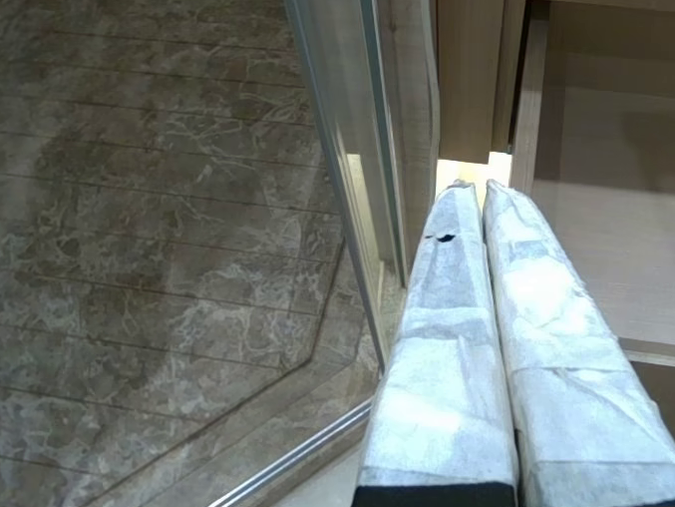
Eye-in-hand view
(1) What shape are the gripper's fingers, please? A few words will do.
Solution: Long and tapered
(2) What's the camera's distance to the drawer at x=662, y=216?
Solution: Approx. 57.5 cm.
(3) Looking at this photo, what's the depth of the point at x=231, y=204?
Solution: Approx. 93.6 cm.
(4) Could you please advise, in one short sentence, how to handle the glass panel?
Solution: Move slowly near the glass and avoid knocking it.
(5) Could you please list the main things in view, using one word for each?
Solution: Gripper, drawer, glass, floor
